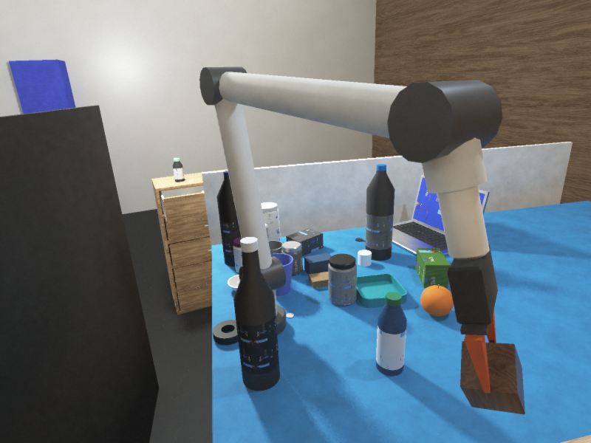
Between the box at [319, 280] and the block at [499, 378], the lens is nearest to the block.
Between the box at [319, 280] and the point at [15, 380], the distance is 28.0 in.
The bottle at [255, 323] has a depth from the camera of 26.2 in.
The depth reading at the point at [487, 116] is 14.1 in.
